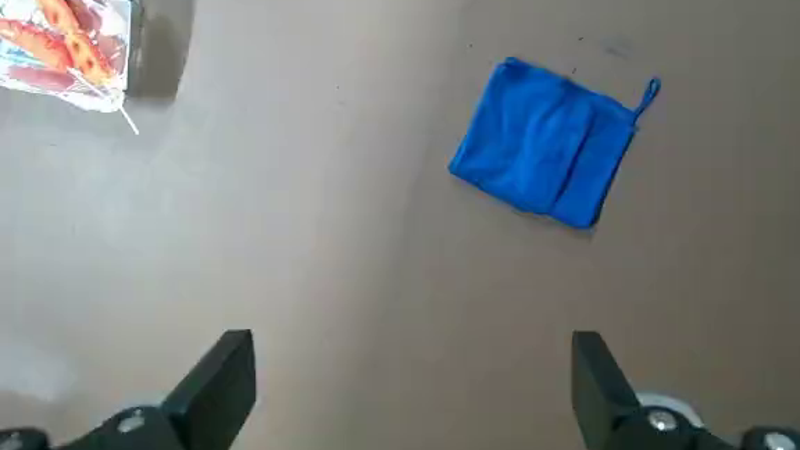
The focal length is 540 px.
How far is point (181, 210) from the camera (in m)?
0.625
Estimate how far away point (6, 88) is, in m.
0.619
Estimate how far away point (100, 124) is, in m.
0.620
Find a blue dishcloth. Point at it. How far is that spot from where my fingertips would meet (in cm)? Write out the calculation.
Where the fingertips would meet: pixel (416, 336), depth ~ 15.6 cm
Blue dishcloth: pixel (545, 145), depth ~ 59.6 cm
Forward = object depth - fingertip depth = 59.6 - 15.6 = 44.0 cm
Right of the fingertips ~ 11.8 cm
Down from the fingertips ~ -5.8 cm
Distance = sqrt(forward**2 + right**2 + down**2) = sqrt(44.0**2 + 11.8**2 + (-5.8)**2) = 45.9 cm
